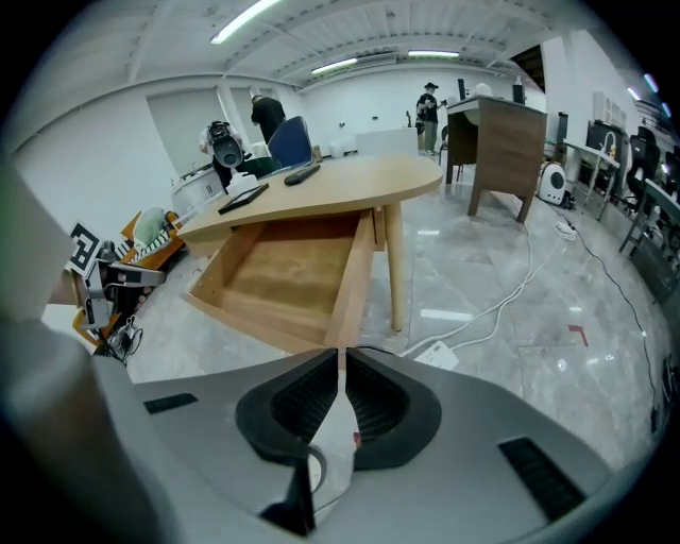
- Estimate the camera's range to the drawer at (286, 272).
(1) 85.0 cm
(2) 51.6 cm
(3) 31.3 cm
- 3
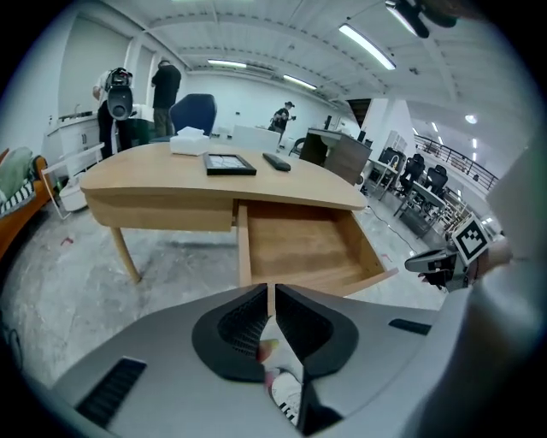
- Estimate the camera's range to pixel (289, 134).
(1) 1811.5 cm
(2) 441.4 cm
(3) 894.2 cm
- 2
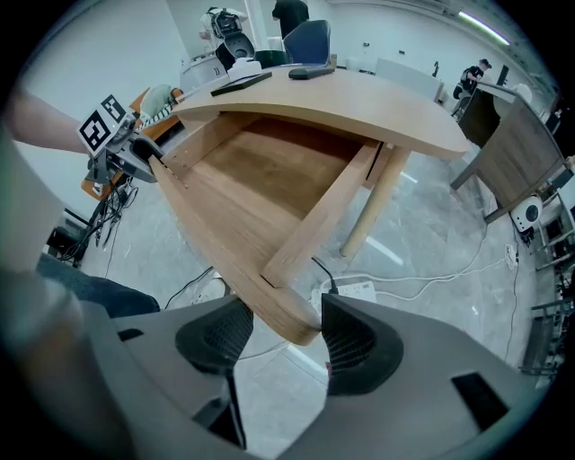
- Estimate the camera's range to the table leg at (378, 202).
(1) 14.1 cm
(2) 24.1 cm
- 2
